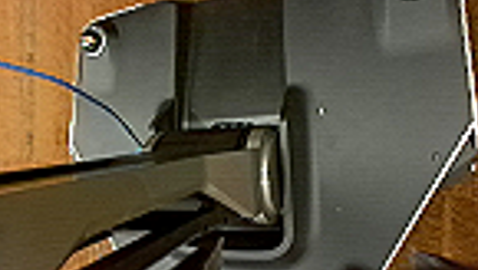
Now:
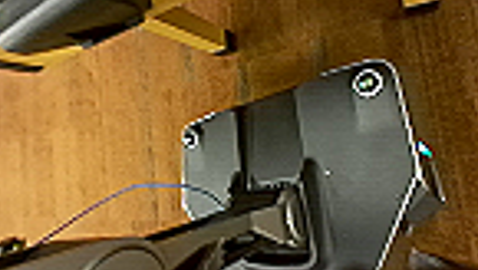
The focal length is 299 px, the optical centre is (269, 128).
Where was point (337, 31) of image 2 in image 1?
out of view
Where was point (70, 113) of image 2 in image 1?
out of view
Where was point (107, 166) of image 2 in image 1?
out of view
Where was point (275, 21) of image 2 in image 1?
out of view
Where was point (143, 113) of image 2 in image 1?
[24, 4]
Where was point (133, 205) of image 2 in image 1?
out of view
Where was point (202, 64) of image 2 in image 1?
out of view
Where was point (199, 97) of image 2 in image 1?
out of view
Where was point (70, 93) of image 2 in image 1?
out of view
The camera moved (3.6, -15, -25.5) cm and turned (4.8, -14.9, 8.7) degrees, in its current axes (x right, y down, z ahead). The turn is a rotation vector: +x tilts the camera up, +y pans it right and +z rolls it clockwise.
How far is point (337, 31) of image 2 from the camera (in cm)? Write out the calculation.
Same point in image 1: out of view, so can't triangulate
Depth ≈ 93.2 cm
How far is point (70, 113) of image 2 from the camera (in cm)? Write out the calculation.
Same point in image 1: out of view, so can't triangulate
Depth ≈ 193.6 cm
